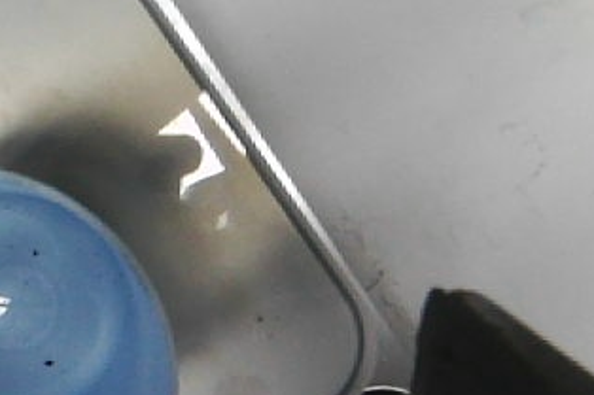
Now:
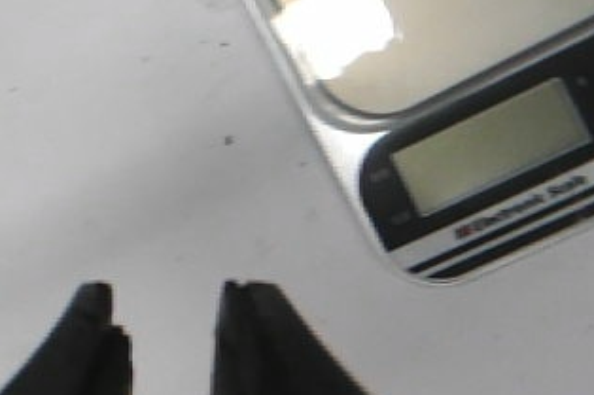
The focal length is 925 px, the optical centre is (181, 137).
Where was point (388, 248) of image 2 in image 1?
out of view
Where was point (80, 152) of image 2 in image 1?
out of view
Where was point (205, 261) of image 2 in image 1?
out of view
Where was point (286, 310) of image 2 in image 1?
on the gripper
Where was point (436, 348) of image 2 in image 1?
out of view
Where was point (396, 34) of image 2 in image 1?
out of view
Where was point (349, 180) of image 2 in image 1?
out of view
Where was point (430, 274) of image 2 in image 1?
out of view
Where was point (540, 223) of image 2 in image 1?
out of view
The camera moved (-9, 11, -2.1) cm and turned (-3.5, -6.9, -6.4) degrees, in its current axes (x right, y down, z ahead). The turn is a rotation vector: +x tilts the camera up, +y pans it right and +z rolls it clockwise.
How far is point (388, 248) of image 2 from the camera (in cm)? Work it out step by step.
In image 1: out of view, so can't triangulate
Depth ≈ 28.2 cm
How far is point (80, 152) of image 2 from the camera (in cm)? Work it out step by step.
In image 1: out of view, so can't triangulate
Depth ≈ 30.5 cm
